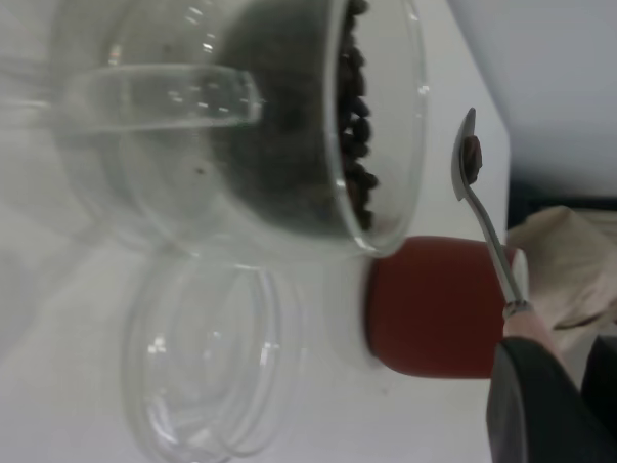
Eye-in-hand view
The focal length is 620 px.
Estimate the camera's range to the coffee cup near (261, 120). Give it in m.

0.176 m

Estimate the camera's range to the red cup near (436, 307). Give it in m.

0.365 m

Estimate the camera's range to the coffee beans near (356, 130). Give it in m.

0.208 m

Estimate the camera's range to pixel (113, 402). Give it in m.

0.202 m

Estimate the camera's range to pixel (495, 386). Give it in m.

0.126 m

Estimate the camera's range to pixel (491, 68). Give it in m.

0.750 m

